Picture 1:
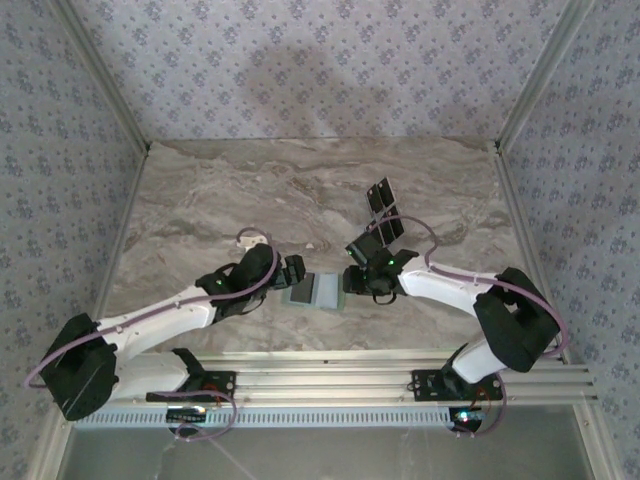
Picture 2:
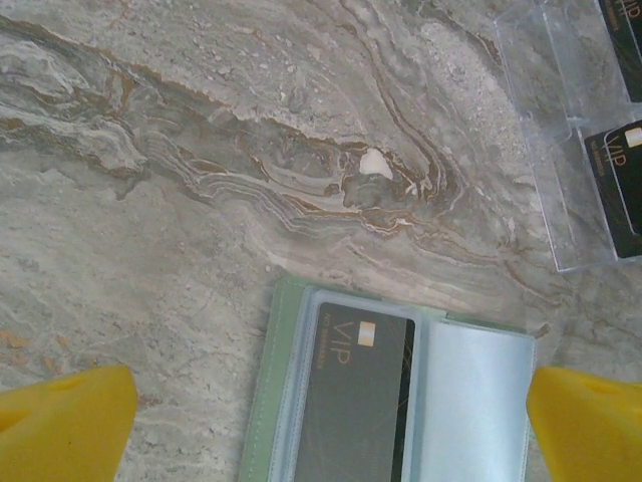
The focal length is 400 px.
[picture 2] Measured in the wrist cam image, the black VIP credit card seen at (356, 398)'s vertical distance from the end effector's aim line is 81 mm down.
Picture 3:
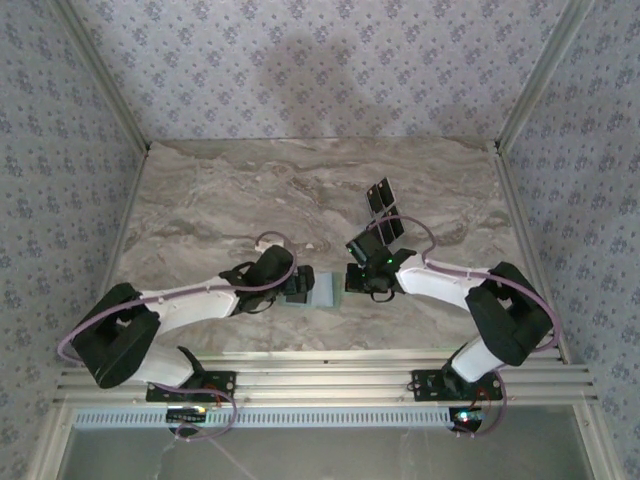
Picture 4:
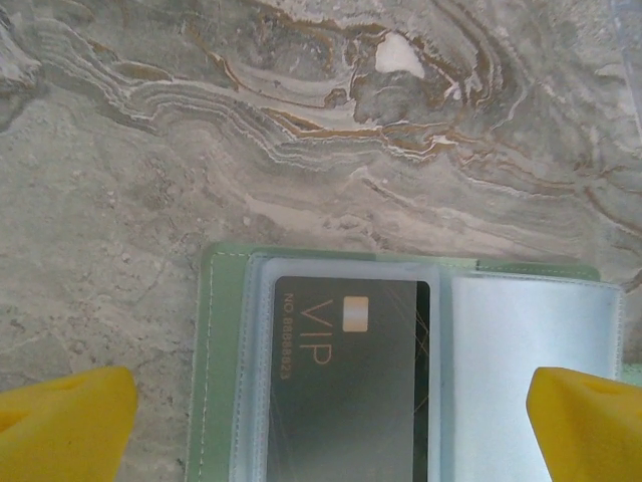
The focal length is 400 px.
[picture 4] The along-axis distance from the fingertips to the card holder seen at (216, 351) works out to 26 mm.
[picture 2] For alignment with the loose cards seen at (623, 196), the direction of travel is right.
